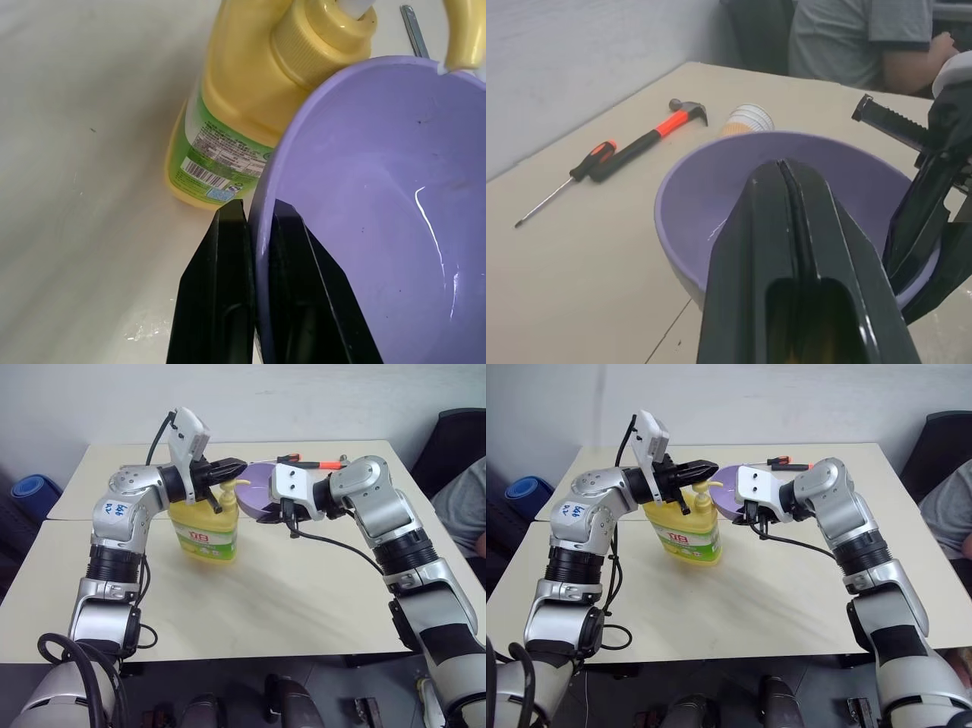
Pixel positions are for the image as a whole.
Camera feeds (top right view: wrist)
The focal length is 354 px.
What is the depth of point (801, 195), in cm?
7.3
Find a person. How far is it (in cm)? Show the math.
Location: (872, 11)
Edge pixels: (794, 16), (932, 16)
Size in pixels = 932 - 794 = 138 px
Real size: about 33.1 cm
Distance = focal length * real size / size in pixels = 354 * 33.1 / 138 = 84.9 cm
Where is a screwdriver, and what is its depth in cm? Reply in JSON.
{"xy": [564, 186], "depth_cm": 49.5}
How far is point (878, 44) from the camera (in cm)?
84.9
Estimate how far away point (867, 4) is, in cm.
80.9
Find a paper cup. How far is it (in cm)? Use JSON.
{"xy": [748, 119], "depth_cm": 50.4}
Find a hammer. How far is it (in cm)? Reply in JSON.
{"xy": [650, 138], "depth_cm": 55.9}
